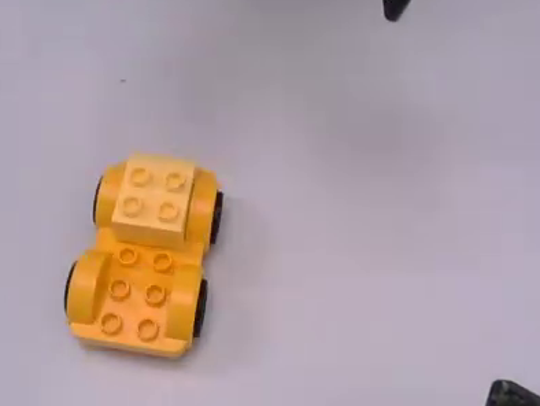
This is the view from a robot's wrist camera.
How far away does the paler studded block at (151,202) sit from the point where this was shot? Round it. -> 0.24 metres
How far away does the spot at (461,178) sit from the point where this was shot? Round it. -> 0.32 metres
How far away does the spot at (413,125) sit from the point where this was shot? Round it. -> 0.34 metres
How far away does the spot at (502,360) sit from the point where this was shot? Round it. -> 0.27 metres
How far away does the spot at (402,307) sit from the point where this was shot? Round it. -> 0.27 metres
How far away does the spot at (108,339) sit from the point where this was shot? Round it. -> 0.23 metres
